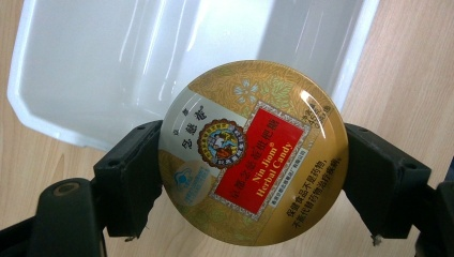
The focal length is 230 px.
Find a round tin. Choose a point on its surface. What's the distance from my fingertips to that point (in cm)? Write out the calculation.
Where the fingertips would meet: at (246, 144), depth ≈ 11.4 cm
Round tin: at (254, 147), depth ≈ 8.4 cm
Forward = object depth - fingertip depth = 8.4 - 11.4 = -3.0 cm
Right of the fingertips ≈ 0.0 cm
Down from the fingertips ≈ -0.1 cm
Total distance = √(forward² + right² + down²) = √((-3.0)² + 0.0² + (-0.1)²) = 3.0 cm
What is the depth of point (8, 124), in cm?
27.1
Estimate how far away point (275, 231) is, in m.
0.089
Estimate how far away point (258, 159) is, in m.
0.085
